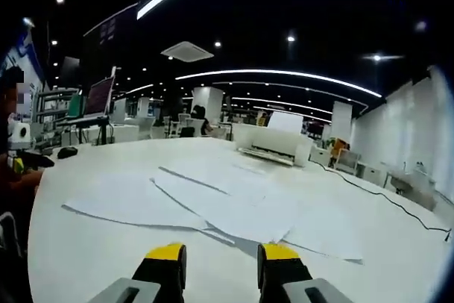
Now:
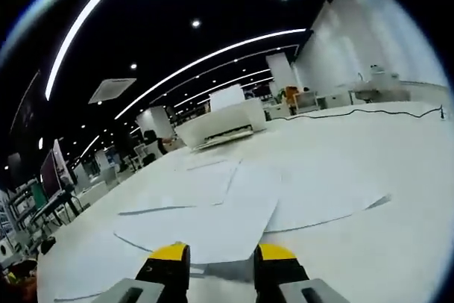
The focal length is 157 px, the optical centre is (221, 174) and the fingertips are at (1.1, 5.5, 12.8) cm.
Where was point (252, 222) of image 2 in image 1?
[271, 229]
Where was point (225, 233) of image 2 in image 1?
[251, 226]
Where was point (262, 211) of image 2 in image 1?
[279, 226]
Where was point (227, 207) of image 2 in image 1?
[256, 210]
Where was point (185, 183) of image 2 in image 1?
[226, 174]
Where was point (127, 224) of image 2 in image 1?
[165, 179]
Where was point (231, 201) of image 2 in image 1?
[261, 208]
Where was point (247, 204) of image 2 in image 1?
[273, 216]
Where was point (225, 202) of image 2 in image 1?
[257, 206]
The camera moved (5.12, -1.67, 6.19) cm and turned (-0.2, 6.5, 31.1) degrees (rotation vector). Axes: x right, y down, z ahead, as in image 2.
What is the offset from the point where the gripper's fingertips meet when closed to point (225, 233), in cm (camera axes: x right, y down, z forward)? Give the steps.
Match in image 1: (251, 226)
Lens distortion: too large to triangulate
Estimated depth ~ 16.0 cm
Right of the camera ~ 0.5 cm
Down from the camera ~ 6.3 cm
From the fingertips = (right, down, depth) - fingertips = (0.5, 6.3, 16.0) - (1.1, 5.5, 12.8) = (-0.6, 0.8, 3.2) cm
Would the fingertips close on that exact spot? no
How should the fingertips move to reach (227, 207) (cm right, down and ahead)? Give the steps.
Match in image 1: (256, 210)
Lens distortion: too large to triangulate
Estimated depth ~ 20.6 cm
Right of the camera = (x - centre x) * depth / focal length = (227 - 221) * 20.6 / 157 = 0.8 cm
Down from the camera = (y - centre y) * depth / focal length = (207 - 174) * 20.6 / 157 = 4.3 cm
From the fingertips = (right, down, depth) - fingertips = (0.8, 4.3, 20.6) - (1.1, 5.5, 12.8) = (-0.3, -1.2, 7.8) cm
Would the fingertips close on that exact spot? no
